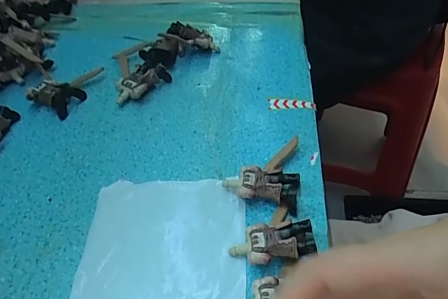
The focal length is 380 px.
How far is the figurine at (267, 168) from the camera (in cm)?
31.2
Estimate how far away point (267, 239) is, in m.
0.253
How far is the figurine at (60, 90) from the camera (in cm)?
39.1
